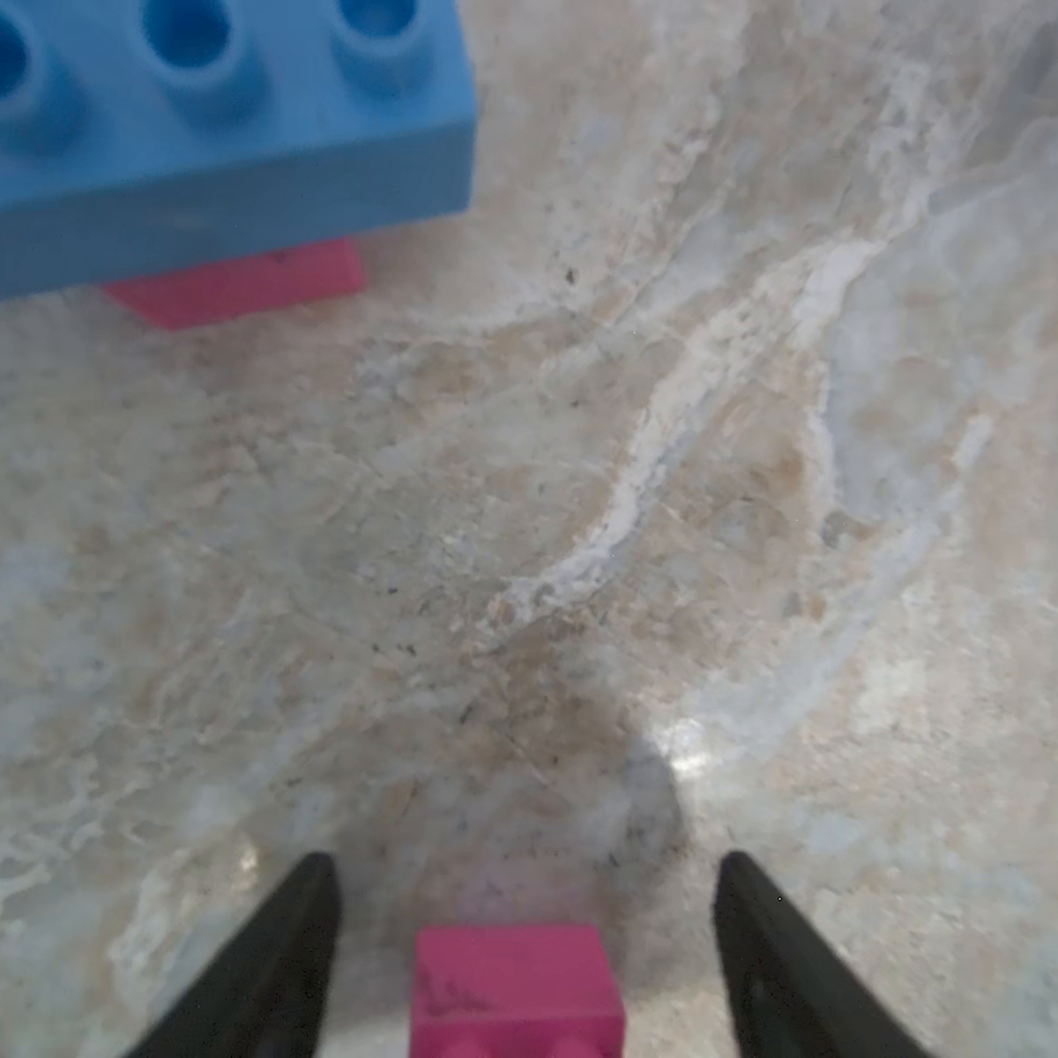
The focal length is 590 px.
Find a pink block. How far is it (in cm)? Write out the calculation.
Position in the image: (515, 989)
Opposite edges: (413, 991), (618, 991)
Apparent span = 618 - 413 = 205 px
Real span ≈ 3.1 cm
Depth = focal length × real span / apparent span = 590 × 3.1 / 205 = 8.9 cm
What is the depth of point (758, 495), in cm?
10.6
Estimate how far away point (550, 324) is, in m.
0.099
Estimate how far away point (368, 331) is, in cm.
9.5
